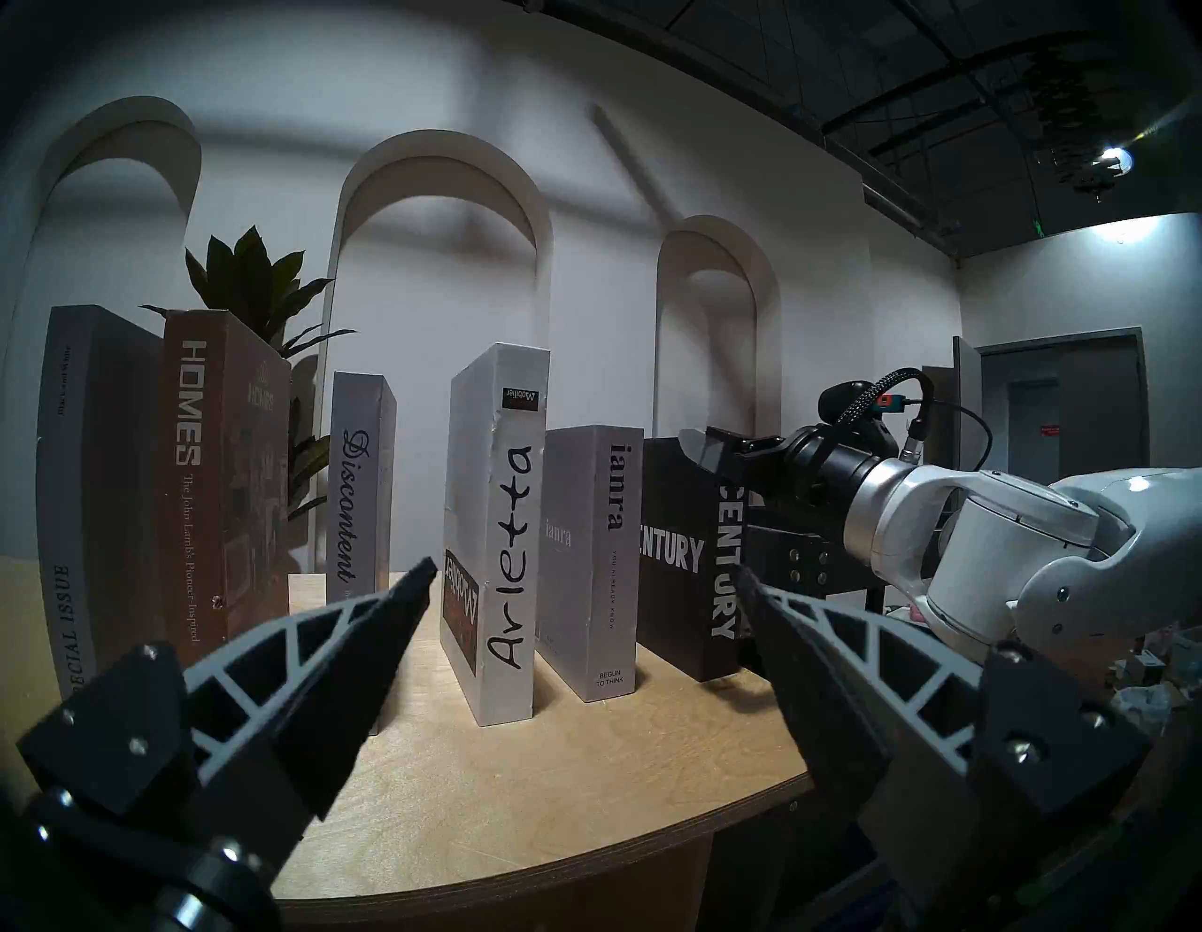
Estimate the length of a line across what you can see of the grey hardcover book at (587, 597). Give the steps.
Actual size ≈ 22.0 cm
Opposite edges: (584, 700), (594, 425)
Apparent size = √((594 − 584)² + (700 − 425)²) = 275 px
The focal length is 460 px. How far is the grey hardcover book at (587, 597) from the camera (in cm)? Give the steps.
Depth = focal length × actual size / apparent size = 460 × 22.0 / 275 = 36.8 cm
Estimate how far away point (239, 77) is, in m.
1.230
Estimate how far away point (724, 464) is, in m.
0.338
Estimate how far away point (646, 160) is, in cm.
196.7
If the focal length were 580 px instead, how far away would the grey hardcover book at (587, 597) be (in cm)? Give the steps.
Depth = focal length × actual size / apparent size = 580 × 22.0 / 275 = 46.4 cm
